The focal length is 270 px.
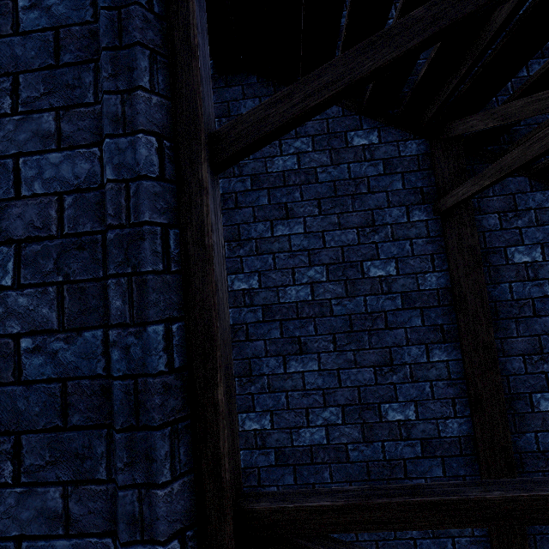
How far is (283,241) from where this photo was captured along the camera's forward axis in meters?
3.08

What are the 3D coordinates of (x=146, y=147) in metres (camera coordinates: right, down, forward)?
(-0.51, -0.50, 1.08)

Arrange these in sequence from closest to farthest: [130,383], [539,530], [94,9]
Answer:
1. [130,383]
2. [94,9]
3. [539,530]

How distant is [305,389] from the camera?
2926 mm

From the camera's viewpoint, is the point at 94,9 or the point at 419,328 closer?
the point at 94,9

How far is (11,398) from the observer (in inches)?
42.2

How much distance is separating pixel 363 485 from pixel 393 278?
215 cm

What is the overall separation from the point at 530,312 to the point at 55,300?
12.9 ft

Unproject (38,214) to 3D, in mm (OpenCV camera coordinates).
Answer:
(-974, -249, 1132)

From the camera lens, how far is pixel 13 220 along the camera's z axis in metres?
1.14

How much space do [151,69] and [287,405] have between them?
2942 millimetres

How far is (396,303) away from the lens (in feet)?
9.64

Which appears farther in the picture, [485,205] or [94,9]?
[485,205]

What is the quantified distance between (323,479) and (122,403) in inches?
106

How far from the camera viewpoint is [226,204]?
316 cm

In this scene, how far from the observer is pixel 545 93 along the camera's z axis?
5.78 ft

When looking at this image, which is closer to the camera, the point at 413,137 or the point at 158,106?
the point at 158,106

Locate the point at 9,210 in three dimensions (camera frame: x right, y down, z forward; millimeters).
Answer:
(-1105, -266, 1143)

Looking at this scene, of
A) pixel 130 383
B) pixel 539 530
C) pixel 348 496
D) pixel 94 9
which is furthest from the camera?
pixel 539 530

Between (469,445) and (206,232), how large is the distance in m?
3.37

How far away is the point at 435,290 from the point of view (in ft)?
9.59

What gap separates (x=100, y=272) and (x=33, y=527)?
98 cm

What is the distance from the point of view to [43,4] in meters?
1.22
